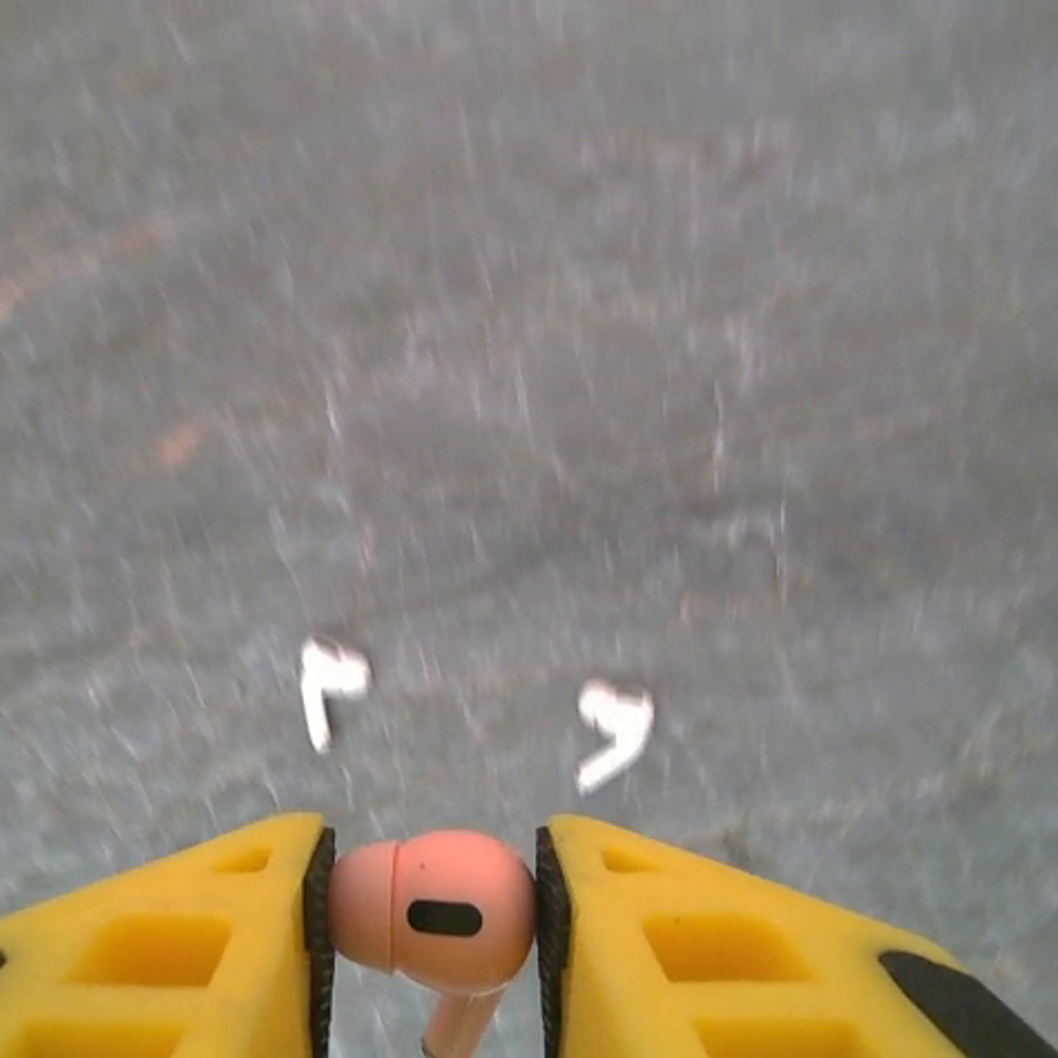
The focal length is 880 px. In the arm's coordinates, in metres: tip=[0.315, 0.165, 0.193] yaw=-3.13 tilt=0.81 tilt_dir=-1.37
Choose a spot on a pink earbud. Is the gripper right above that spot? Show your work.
Pink earbud: pixel (440, 916)
Where the gripper would land: (441, 856)
Error right in the image ≈ 0.002 m
Error up in the image ≈ -0.006 m
Image right, in the arm's axes = (cos(yaw), sin(yaw)) = (cos(-3.13), sin(-3.13)) = (-1.000, -0.012)
Image up, in the arm's axes = (-sin(yaw), cos(yaw)) = (0.012, -1.000)
Move = error right · image right + error up · image up = 0.002 · (-1.000, -0.012) + (-0.006) · (0.012, -1.000) = (-0.002, 0.006) m
New position = tip + move = (0.315, 0.165) + (-0.002, 0.006) = (0.313, 0.171) m
Distance to move = √((-0.002)² + 0.006²) = 0.006 m
Lined up (within 0.02 m)? 0.006 < 0.02, so yes
